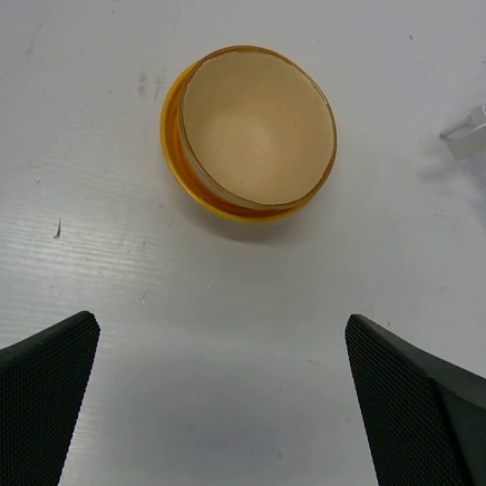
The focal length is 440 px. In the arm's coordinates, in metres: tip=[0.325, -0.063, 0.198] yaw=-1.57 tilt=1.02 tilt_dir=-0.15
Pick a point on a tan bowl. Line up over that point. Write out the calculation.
Tan bowl: at (250, 136)
Going straight down, the gripper lands at: (169, 323)
Gap right in the image ≈ 0.056 m
Gap up in the image ≈ 0.145 m
Image right, in the arm's axes = (cos(yaw), sin(yaw)) = (cos(-1.57), sin(-1.57)) = (0.001, -1.000)
Image up, in the arm's axes = (-sin(yaw), cos(yaw)) = (1.000, 0.001)
Move = gap right · image right + gap up · image up = 0.056 · (0.001, -1.000) + 0.145 · (1.000, 0.001) = (0.145, -0.056) m
New position = tip + move = (0.325, -0.063) + (0.145, -0.056) = (0.470, -0.119) m
Length of the move = √(0.145² + (-0.056)²) = 0.155 m
Already lined up (within 0.02 m)? 0.155 ≥ 0.02, so no
